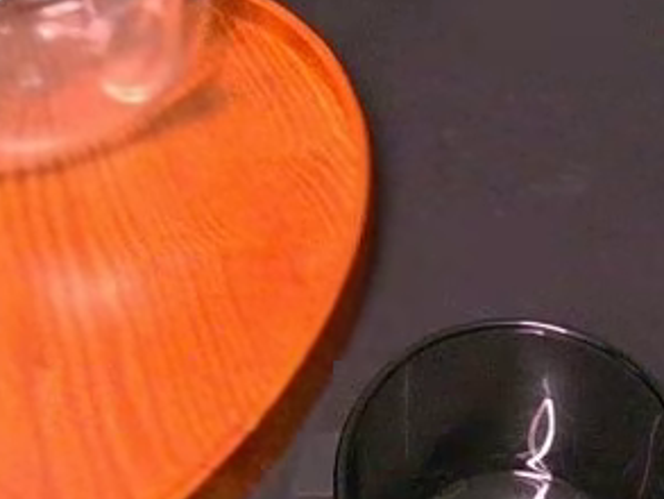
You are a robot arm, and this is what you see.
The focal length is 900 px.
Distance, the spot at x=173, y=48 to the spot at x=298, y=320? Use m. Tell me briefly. 0.109 m or so.
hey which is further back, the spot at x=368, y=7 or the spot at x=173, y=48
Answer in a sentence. The spot at x=368, y=7 sits farther back.
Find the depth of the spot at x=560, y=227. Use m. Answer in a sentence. It's 0.288 m away.
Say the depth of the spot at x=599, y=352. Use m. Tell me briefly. 0.181 m, roughly.
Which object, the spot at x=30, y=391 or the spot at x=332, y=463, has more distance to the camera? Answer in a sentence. The spot at x=30, y=391 is the more distant one.
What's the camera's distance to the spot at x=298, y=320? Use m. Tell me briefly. Estimated at 0.272 m.
